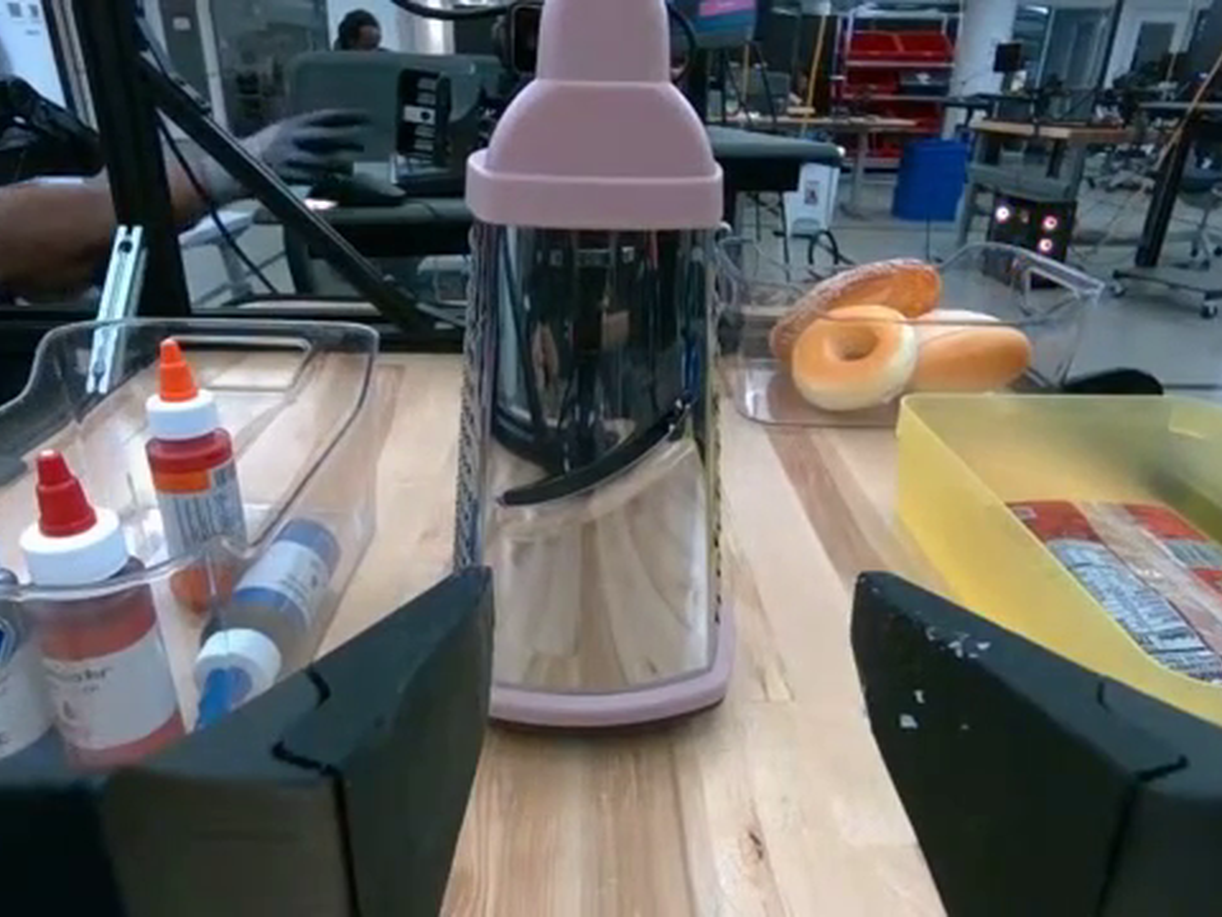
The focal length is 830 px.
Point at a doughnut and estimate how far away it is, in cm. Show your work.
Position in the image: (856, 347)
Edges: (793, 359), (915, 359)
Size in the image = 915 - 793 = 122 px
Physical size: about 8.6 cm
Depth = focal length * physical size / size in the image = 830 * 8.6 / 122 = 58.5 cm
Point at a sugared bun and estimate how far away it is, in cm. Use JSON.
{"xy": [973, 357], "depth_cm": 60.5}
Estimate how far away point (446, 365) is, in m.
0.72
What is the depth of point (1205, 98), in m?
4.41
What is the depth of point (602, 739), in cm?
31.7
